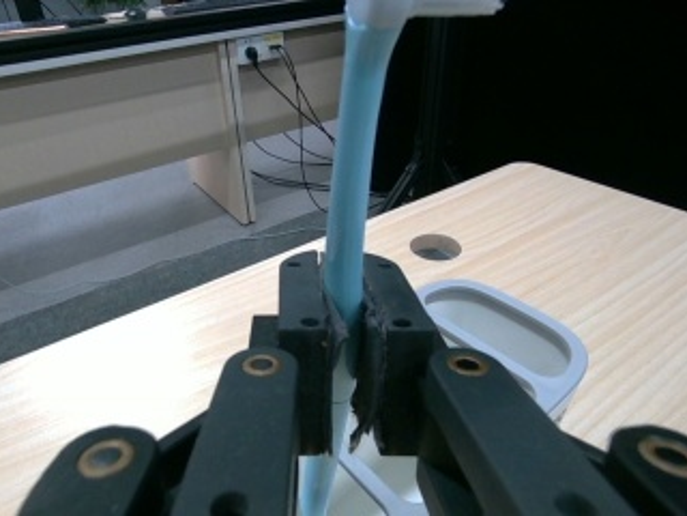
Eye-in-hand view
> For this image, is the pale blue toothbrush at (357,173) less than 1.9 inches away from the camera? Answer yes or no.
no
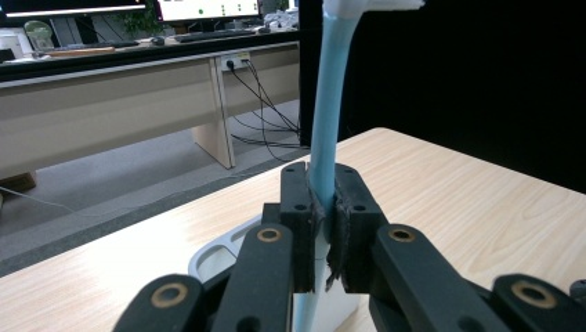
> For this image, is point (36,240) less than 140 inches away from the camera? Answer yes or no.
yes
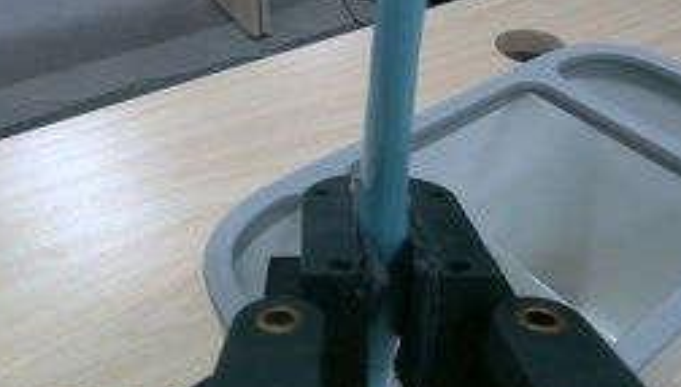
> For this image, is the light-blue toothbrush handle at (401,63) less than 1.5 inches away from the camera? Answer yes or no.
no
